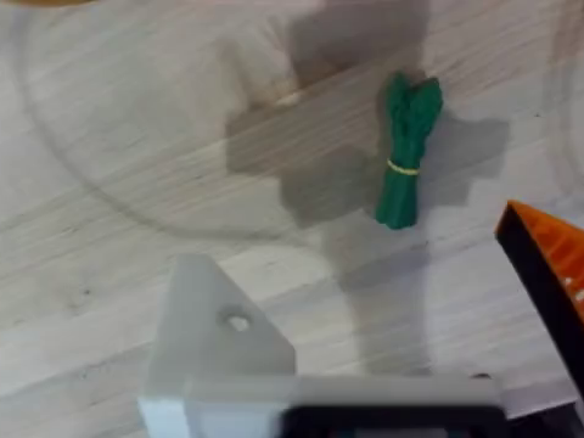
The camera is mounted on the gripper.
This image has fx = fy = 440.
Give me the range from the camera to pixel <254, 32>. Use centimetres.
26.9 cm.
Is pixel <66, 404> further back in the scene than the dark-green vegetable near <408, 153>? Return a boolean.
True
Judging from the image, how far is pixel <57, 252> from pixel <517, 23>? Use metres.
0.339 m.
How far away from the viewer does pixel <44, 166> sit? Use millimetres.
296 mm.
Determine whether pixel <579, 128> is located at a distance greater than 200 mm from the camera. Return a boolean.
True
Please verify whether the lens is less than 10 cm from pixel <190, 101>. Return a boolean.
False
